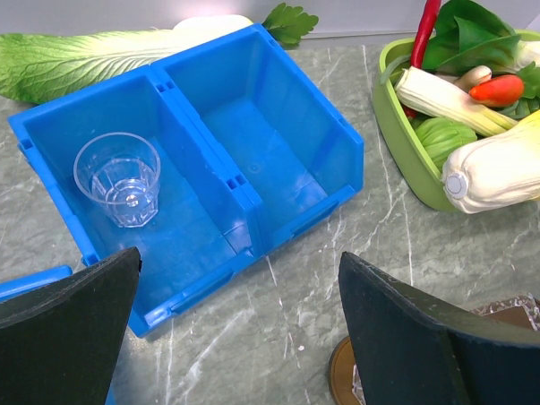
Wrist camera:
Operator: What's nearer the fingertips, the tray @ 417,168 or the cup?
Robot: The cup
Operator: How much farther forward along the gripper's axis is the two-compartment blue bin @ 262,159 than the fingertips?
Robot: 29.1 cm
Operator: Where is the two-compartment blue bin @ 262,159 left-right relative to the gripper fingers, and how far?
Robot: 1.7 cm right
